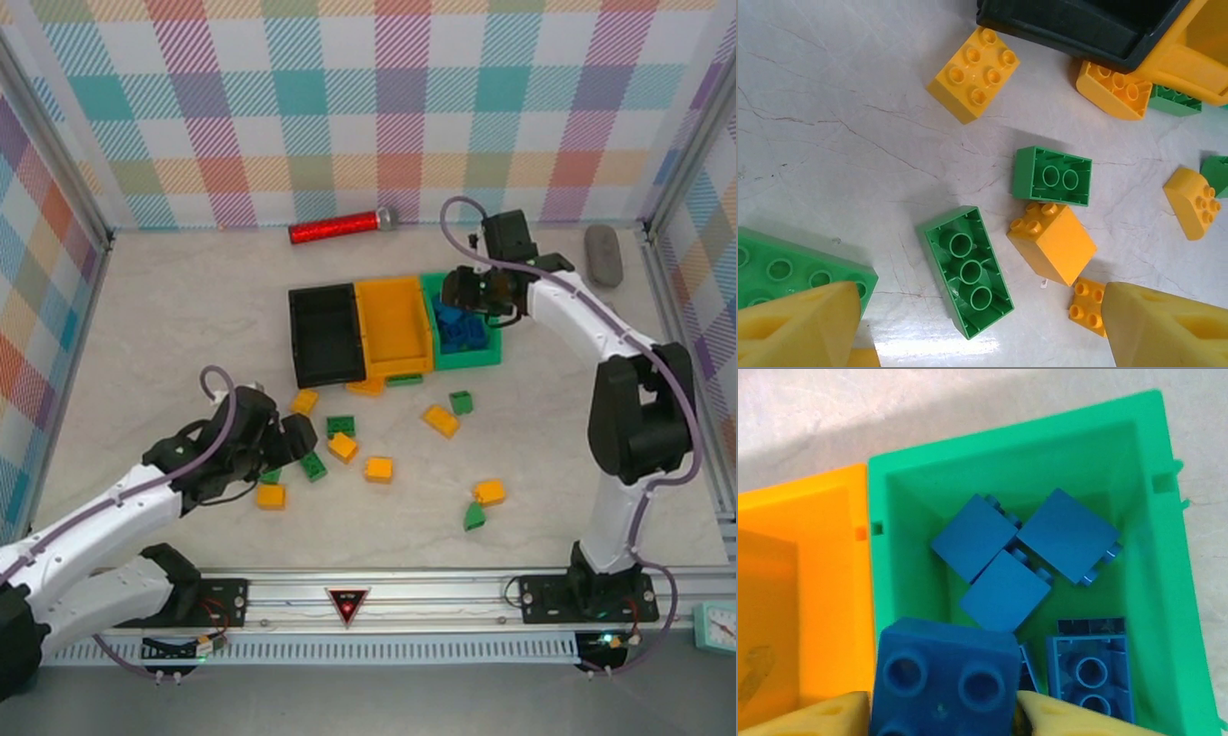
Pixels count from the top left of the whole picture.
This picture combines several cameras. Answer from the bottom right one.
Query: For alignment with the green bin seen at (1012, 436), is a left correction of the hand required?
Result: no
Query: the orange-yellow bin seen at (768, 593) less than 0.096 m from the end effector fingertips
Result: no
Query: How far does the hand have to reach forward to get level with the green bin seen at (1012, 436)? (Unit: m) Just the number.
Result: 0.085
Query: To point the jaws dead-on at the blue four-stud brick seen at (944, 701), how much should they move horizontally and vertically in the end effector's frame? (Unit: m)
Result: 0.001 to the right; 0.013 up
Query: wrist cam: the green bin seen at (1012, 436) above or below the jaws' center line, how far
(Unit: m)
Result: 0.060 up
Query: Looking at this photo, what's the depth of the blue four-stud brick seen at (944, 701)? (Unit: m) Just the number.
Result: 0.078
